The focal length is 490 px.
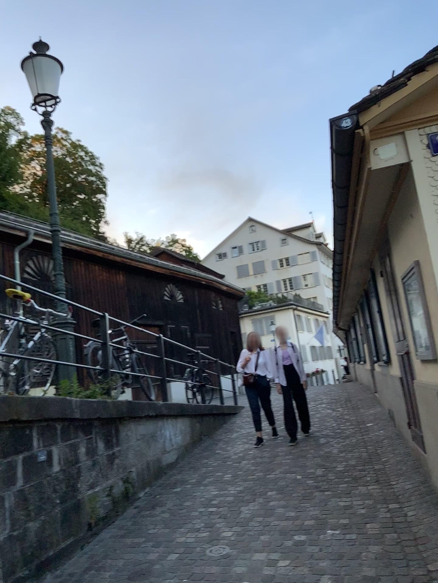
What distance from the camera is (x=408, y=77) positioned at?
3082 millimetres

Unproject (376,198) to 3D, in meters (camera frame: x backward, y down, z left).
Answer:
(-3.89, -0.70, -1.26)

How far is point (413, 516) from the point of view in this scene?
151 inches

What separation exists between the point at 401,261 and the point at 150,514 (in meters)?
3.28

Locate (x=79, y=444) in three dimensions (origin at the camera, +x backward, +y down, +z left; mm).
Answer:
(-4348, 1421, 1234)

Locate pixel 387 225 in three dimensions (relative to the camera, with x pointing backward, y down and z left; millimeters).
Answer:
(-4289, -527, -1496)

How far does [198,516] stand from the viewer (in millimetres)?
4430

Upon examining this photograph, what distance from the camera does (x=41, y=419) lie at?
12.4 ft

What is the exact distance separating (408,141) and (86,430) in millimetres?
3616

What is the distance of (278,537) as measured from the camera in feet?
12.4

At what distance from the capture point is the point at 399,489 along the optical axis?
446 cm

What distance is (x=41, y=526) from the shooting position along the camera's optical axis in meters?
3.65

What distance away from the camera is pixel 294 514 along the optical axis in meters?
4.20

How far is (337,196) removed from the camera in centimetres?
428
